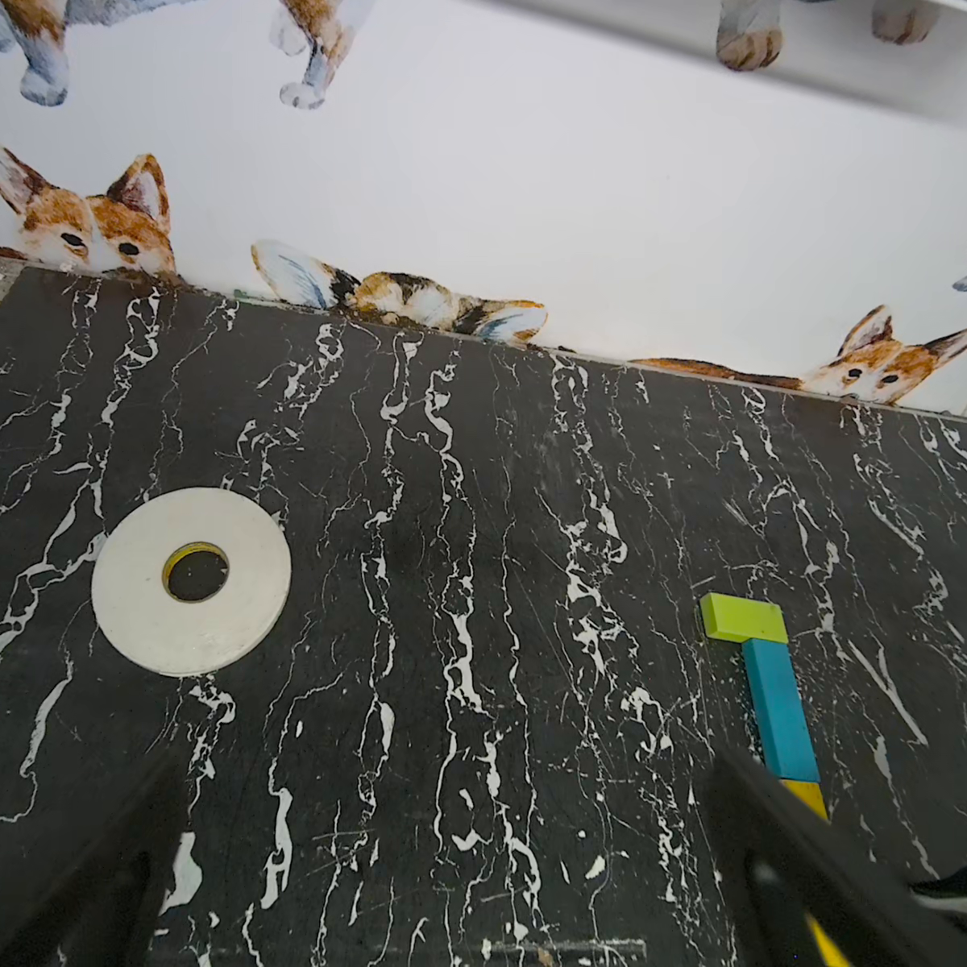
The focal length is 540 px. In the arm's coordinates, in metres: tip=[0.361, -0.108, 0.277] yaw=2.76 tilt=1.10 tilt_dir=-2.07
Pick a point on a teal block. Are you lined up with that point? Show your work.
Teal block: pixel (779, 711)
Going straight down, the gripper lands at: (341, 850)
Offset right in the image ≈ 0.292 m
Offset up in the image ≈ 0.077 m
Image right, in the arm's axes = (cos(yaw), sin(yaw)) = (cos(2.76), sin(2.76)) = (-0.928, 0.372)
Image up, in the arm's axes = (-sin(yaw), cos(yaw)) = (-0.372, -0.928)
Move = offset right · image right + offset up · image up = 0.292 · (-0.928, 0.372) + 0.077 · (-0.372, -0.928) = (-0.300, 0.037) m
Target = tip + move = (0.361, -0.108) + (-0.300, 0.037) = (0.061, -0.071) m
Distance to move = √((-0.300)² + 0.037²) = 0.302 m
Lined up (within 0.02 m)? 0.302 ≥ 0.02, so no
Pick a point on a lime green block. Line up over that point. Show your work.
Lime green block: pixel (744, 617)
Going straight down, the gripper lands at: (341, 850)
Offset right in the image ≈ 0.287 m
Offset up in the image ≈ 0.141 m
Image right, in the arm's axes = (cos(yaw), sin(yaw)) = (cos(2.76), sin(2.76)) = (-0.928, 0.372)
Image up, in the arm's axes = (-sin(yaw), cos(yaw)) = (-0.372, -0.928)
Move = offset right · image right + offset up · image up = 0.287 · (-0.928, 0.372) + 0.141 · (-0.372, -0.928) = (-0.319, -0.024) m
Target = tip + move = (0.361, -0.108) + (-0.319, -0.024) = (0.042, -0.132) m
Distance to move = √((-0.319)² + (-0.024)²) = 0.320 m
Already lined up (within 0.02 m)? 0.320 ≥ 0.02, so no
